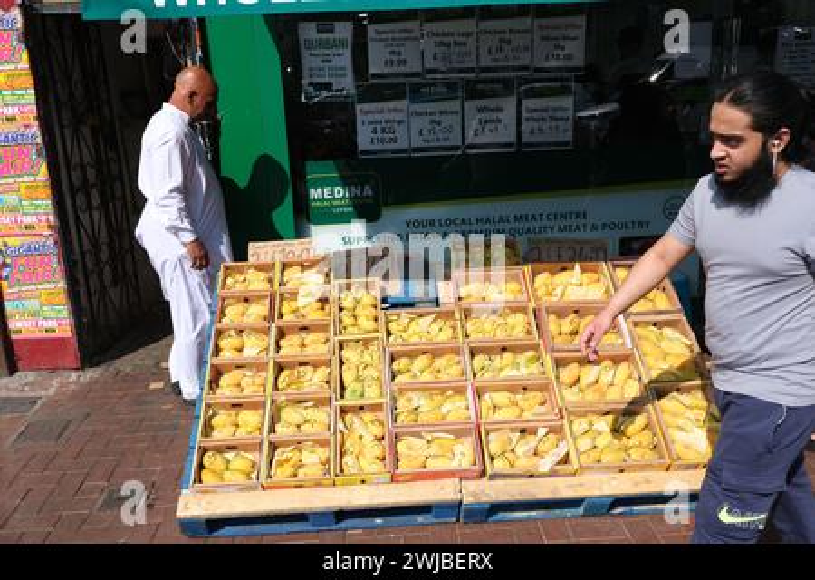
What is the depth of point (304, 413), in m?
3.959
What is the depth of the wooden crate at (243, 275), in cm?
471.5
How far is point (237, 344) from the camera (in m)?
4.256
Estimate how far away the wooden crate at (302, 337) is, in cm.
436.7
